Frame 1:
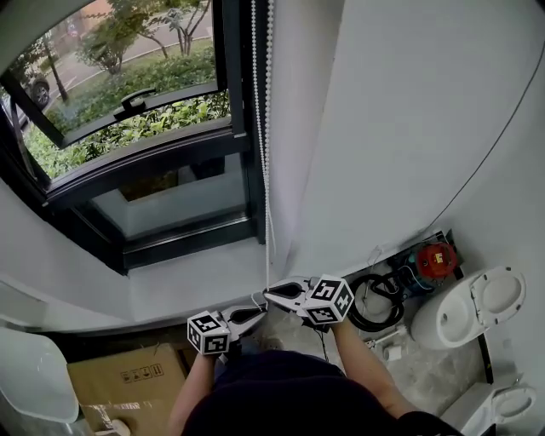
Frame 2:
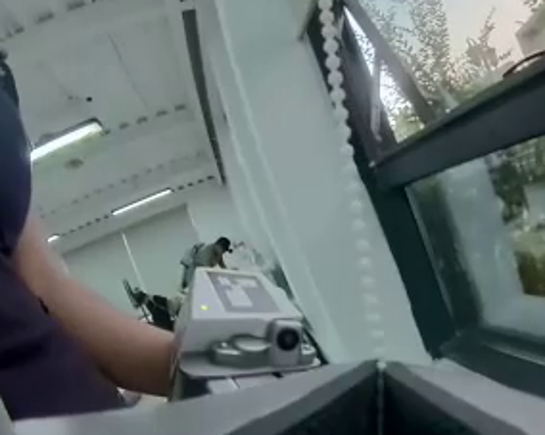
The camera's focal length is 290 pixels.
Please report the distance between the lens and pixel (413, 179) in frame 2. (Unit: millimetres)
634 mm
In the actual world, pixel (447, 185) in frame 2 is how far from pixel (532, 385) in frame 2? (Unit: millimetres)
643 mm
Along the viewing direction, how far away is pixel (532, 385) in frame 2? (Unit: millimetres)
415 mm
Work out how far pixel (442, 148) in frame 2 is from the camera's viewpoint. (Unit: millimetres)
496 mm
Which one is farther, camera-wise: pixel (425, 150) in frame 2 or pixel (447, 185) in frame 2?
pixel (447, 185) in frame 2
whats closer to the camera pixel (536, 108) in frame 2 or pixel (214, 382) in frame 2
pixel (214, 382) in frame 2
